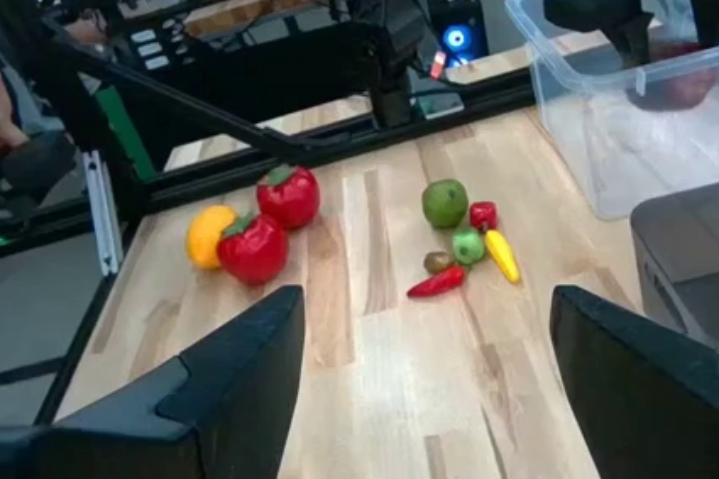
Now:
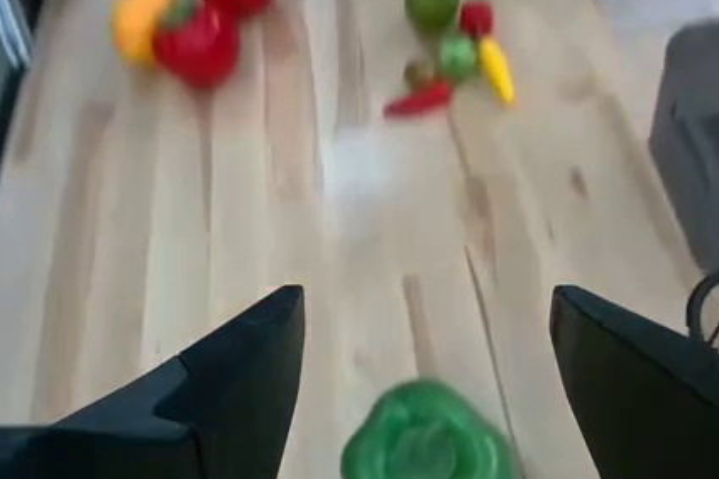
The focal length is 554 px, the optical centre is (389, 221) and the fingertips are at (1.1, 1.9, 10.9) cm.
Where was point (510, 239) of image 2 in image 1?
[523, 398]
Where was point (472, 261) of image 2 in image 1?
[489, 419]
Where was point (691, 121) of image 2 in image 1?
[664, 281]
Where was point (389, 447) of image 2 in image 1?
out of view
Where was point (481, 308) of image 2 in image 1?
[499, 463]
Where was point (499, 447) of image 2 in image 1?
out of view
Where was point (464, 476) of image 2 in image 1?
out of view
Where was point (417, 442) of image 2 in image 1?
out of view
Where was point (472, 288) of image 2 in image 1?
[490, 445]
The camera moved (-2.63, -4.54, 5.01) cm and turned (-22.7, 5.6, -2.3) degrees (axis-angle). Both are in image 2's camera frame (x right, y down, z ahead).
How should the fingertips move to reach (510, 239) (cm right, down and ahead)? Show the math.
Same point in image 1: (523, 398)
Lens distortion: small
With the camera's turn undone = (523, 398) rotated by (22.7, -5.6, 2.3) degrees = (459, 175)
Parallax in y = 175 - 239 = -64 px
Pixels from centre = 175 - 221 = -46 px
Depth = (focal length * move down - pixels from centre * move ahead) / parallax = (554 * (-4.54) - (-46) * 5.01) / (-64) = (-2515.16 - (-230.46)) / (-64) = -2284.7 / (-64) = 35.7 cm
Right of the camera = (x - centre x) * depth / focal length = (510 - 389) * 35.7 / 554 = 7.8 cm
Down from the camera = (y - centre y) * depth / focal length = (239 - 221) * 35.7 / 554 = 1.2 cm
From the fingertips = (right, down, depth) - fingertips = (7.8, 1.2, 35.7) - (1.1, 1.9, 10.9) = (6.7, -0.7, 24.8) cm
Between the fingers? no
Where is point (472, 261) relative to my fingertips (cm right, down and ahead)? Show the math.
Same point in image 1: (489, 419)
Lens distortion: small
With the camera's turn undone = (489, 419) rotated by (22.7, -5.6, 2.3) degrees = (426, 193)
Parallax in y = 193 - 261 = -68 px
Pixels from centre = 193 - 221 = -28 px
Depth = (focal length * move down - pixels from centre * move ahead) / parallax = (554 * (-4.54) - (-28) * 5.01) / (-68) = (-2515.16 - (-140.28)) / (-68) = -2374.88 / (-68) = 34.9 cm
Right of the camera = (x - centre x) * depth / focal length = (472 - 389) * 34.9 / 554 = 5.2 cm
Down from the camera = (y - centre y) * depth / focal length = (261 - 221) * 34.9 / 554 = 2.5 cm
From the fingertips = (right, down, depth) - fingertips = (5.2, 2.5, 34.9) - (1.1, 1.9, 10.9) = (4.1, 0.6, 24.0) cm
Between the fingers? no
